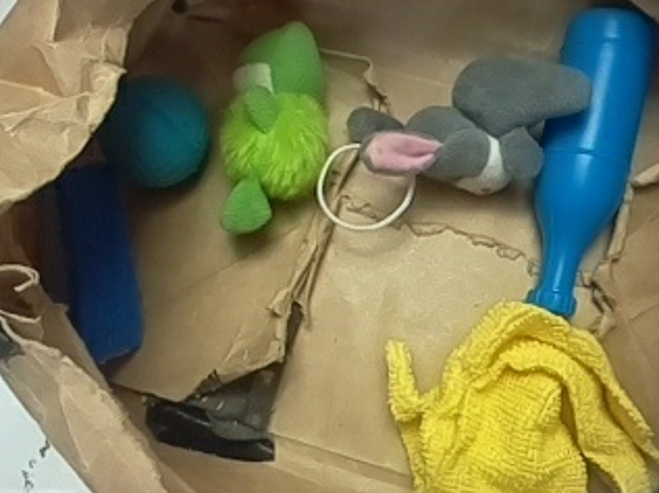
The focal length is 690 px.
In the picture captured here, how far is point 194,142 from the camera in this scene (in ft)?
0.838

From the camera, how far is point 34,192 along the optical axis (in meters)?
0.158

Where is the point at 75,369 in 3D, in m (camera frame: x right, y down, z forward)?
(-0.050, 0.024, 0.134)

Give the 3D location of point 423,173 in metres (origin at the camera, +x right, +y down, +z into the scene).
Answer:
(0.033, -0.026, 0.247)

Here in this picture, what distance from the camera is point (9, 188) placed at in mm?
155

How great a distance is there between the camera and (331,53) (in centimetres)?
27.8

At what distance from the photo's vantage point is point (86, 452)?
0.135 m

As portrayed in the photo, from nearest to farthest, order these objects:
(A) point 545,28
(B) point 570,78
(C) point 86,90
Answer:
(C) point 86,90 → (B) point 570,78 → (A) point 545,28

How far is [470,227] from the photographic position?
0.861 ft

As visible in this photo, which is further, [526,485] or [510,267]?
[510,267]

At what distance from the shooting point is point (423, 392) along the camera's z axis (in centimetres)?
24.9

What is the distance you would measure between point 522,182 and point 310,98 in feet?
0.285

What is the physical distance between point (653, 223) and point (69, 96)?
0.203m

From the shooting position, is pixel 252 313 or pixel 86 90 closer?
pixel 86 90

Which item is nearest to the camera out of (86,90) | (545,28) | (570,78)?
(86,90)

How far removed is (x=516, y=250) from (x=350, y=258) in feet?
0.207

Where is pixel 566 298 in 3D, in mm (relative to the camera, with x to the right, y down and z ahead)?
(84, 18, 242)

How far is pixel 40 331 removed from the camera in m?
0.139

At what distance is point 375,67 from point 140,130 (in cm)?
9.6

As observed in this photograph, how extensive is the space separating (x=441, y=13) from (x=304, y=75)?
0.226 feet

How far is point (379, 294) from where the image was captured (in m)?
0.259

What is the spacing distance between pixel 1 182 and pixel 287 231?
0.415 ft
